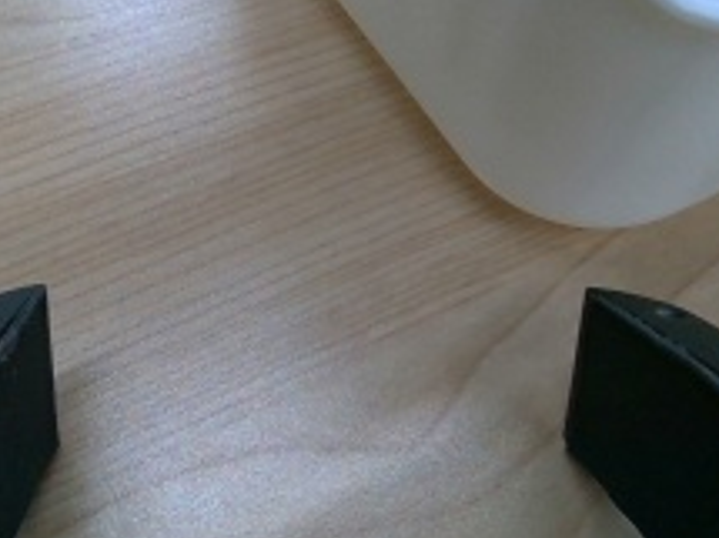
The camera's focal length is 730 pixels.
- the surface at (466, 472) depth value: 104 mm
- estimated depth of the surface at (302, 365): 109 mm
- the surface at (463, 188) camera depth: 130 mm
